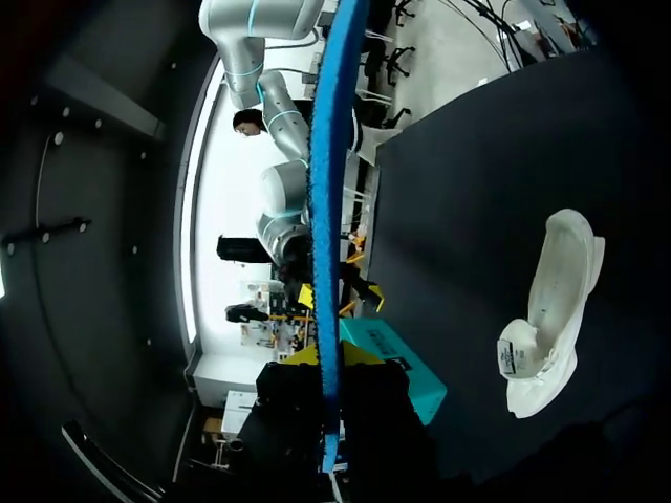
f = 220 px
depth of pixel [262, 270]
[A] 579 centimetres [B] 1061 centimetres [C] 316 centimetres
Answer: [C] 316 centimetres
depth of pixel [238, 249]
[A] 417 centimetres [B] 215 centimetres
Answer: [B] 215 centimetres
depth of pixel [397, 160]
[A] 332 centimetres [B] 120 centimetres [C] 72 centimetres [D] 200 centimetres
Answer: [C] 72 centimetres
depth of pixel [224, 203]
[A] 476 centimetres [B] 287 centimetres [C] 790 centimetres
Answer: [B] 287 centimetres
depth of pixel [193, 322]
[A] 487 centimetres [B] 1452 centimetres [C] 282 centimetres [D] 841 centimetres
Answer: [C] 282 centimetres
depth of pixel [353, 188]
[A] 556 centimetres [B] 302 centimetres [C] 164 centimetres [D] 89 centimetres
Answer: [B] 302 centimetres
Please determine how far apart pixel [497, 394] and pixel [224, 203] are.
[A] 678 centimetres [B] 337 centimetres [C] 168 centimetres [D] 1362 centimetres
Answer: [B] 337 centimetres
